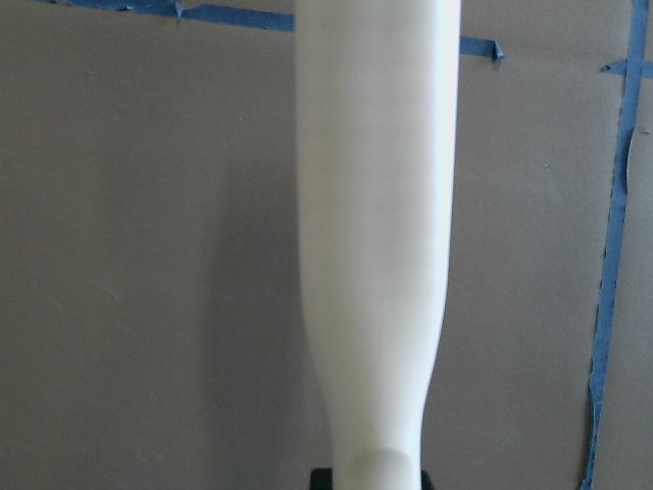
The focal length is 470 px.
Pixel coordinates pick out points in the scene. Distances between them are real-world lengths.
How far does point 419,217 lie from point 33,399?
26.4 cm

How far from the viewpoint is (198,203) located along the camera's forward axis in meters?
0.27

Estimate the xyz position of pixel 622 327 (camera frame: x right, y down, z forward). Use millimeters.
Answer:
(180, 51, 287)

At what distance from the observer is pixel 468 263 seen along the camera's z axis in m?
0.28

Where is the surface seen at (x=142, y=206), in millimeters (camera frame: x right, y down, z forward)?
(-107, -21, 272)

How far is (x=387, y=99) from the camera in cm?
11.6

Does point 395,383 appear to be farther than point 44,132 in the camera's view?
No

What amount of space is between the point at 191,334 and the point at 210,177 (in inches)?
3.63

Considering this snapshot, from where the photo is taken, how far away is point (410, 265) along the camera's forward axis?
0.12m

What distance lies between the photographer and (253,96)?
0.27 metres

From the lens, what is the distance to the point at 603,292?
28.6cm

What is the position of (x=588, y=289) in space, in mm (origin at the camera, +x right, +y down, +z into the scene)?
(158, 28, 285)

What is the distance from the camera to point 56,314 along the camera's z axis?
271 millimetres

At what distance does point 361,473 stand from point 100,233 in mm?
216

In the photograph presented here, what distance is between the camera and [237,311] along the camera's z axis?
276mm

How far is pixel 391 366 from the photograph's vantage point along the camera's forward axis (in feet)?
0.39

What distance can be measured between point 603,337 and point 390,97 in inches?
9.71

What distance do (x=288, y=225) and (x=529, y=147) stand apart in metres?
0.15

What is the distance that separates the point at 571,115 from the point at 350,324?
23.6 centimetres

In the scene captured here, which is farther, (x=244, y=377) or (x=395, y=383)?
(x=244, y=377)

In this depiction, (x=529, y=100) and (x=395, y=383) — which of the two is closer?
(x=395, y=383)
